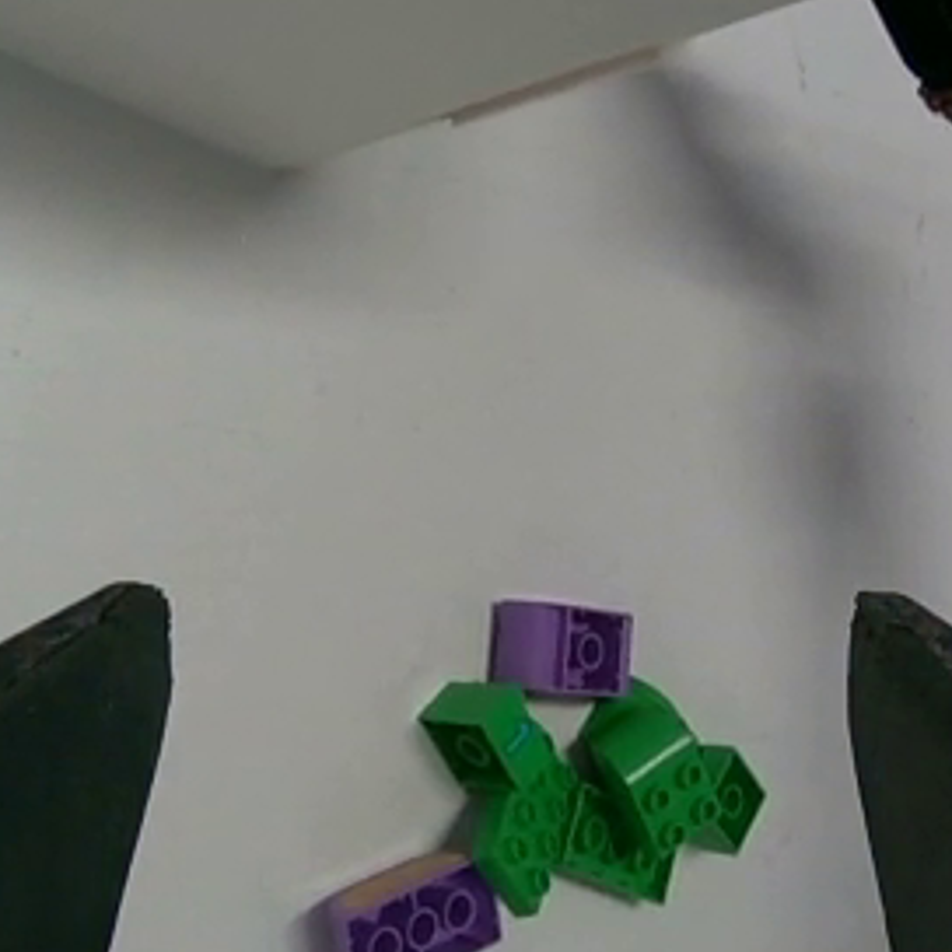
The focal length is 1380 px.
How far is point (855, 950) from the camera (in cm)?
65.8
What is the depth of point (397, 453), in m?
0.469
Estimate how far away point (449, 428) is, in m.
0.488
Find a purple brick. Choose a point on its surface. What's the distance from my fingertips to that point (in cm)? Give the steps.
Where the fingertips would meet: at (501, 619), depth ≈ 14.9 cm
Purple brick: at (551, 645), depth ≈ 49.4 cm
Ahead = object depth - fingertip depth = 49.4 - 14.9 = 34.5 cm
Right of the fingertips ≈ 0.5 cm
Down from the fingertips ≈ 4.8 cm
Total distance = sqrt(ahead^2 + right^2 + down^2) = sqrt(34.5^2 + 0.5^2 + 4.8^2) = 34.8 cm
